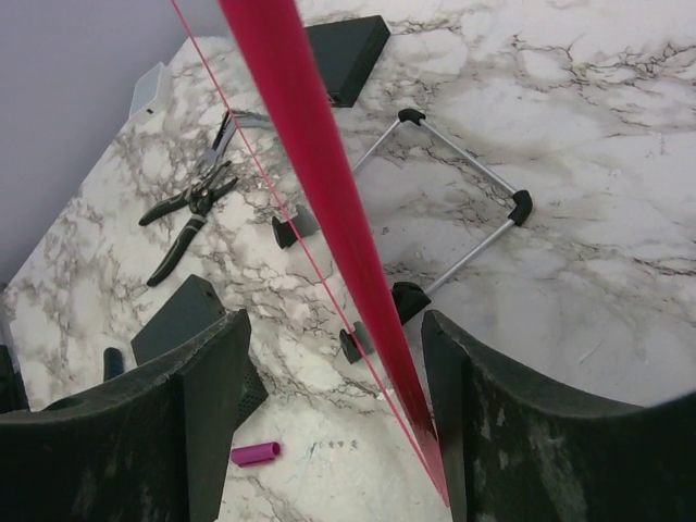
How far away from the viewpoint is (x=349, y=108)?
44.7 cm

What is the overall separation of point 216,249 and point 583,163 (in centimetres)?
35.9

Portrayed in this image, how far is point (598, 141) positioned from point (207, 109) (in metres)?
0.524

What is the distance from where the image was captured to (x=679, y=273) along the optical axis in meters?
0.236

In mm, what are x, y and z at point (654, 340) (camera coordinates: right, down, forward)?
(165, 42, 229)

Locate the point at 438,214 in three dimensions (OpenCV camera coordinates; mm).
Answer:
(69, -39, 335)

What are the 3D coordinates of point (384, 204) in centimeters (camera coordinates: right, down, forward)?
(2.8, -5.1, 36.9)

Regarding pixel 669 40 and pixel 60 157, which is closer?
pixel 669 40

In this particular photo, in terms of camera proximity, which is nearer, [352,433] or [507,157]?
[352,433]

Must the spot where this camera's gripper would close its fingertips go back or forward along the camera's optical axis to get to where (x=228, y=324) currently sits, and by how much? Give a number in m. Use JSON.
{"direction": "back", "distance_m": 0.021}

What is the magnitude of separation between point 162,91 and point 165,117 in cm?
5.4

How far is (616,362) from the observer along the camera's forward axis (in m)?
0.235

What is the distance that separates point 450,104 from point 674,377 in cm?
26.7

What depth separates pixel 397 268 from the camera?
335mm

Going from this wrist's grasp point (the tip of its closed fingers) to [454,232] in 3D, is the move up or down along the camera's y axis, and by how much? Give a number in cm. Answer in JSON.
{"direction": "up", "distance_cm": 4.4}

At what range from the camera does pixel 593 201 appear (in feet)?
0.909

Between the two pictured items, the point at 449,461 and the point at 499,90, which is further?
the point at 499,90

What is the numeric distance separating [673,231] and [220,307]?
0.366 m

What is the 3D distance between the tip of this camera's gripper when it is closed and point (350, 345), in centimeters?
17.5

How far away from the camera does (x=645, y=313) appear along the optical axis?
237 mm

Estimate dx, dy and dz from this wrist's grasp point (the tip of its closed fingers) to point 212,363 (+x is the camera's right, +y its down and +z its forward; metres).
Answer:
(-0.030, 0.007, -0.038)

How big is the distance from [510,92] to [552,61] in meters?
0.039

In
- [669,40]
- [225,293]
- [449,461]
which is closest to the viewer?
[449,461]

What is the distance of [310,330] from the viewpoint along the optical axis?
1.168 ft

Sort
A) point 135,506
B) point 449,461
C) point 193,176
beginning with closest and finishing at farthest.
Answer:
1. point 135,506
2. point 449,461
3. point 193,176

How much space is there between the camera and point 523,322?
0.882ft

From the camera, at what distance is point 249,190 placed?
0.481 m
